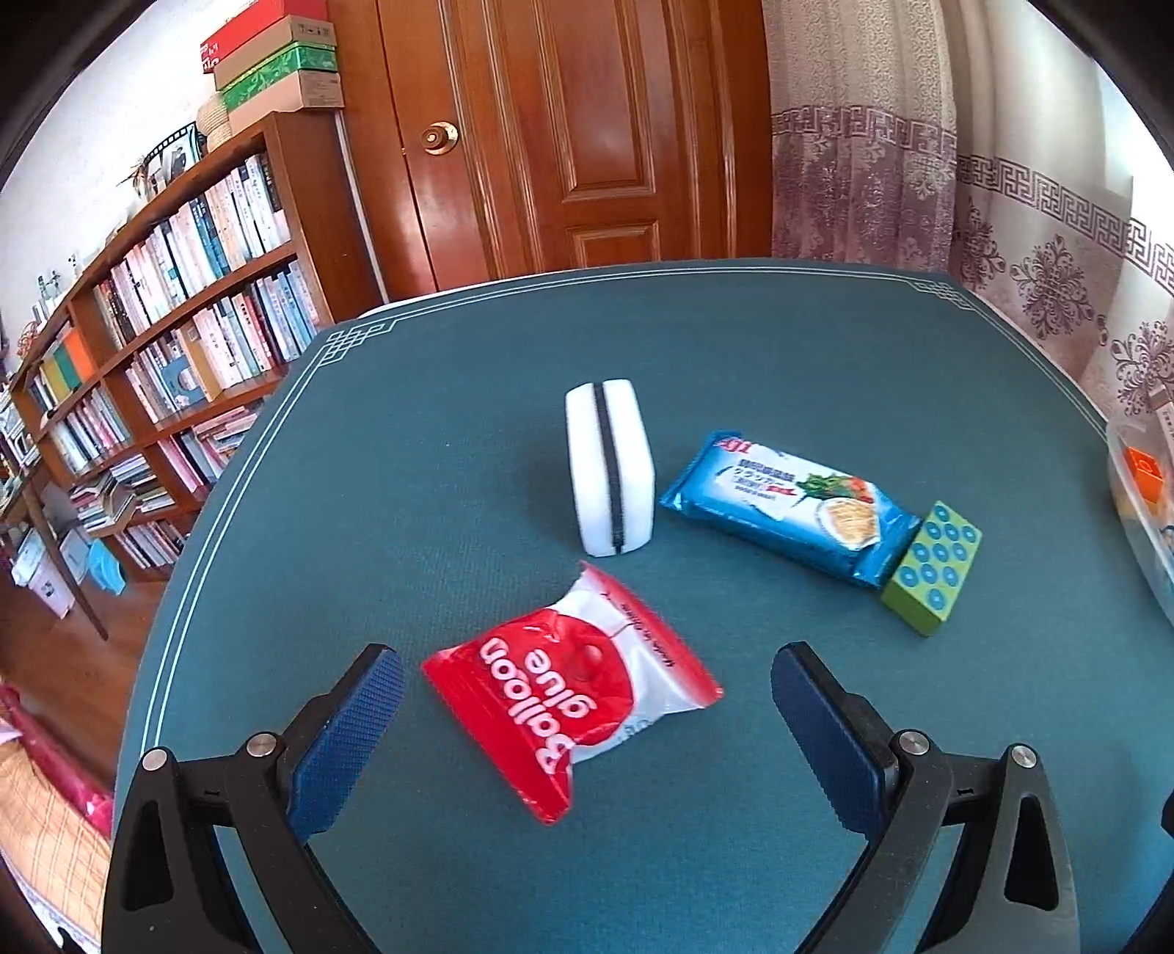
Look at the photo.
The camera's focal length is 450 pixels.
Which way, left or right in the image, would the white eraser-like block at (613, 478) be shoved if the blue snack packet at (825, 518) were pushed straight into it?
Left.
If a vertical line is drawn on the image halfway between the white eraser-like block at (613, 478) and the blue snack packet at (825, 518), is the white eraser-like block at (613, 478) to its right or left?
Left.
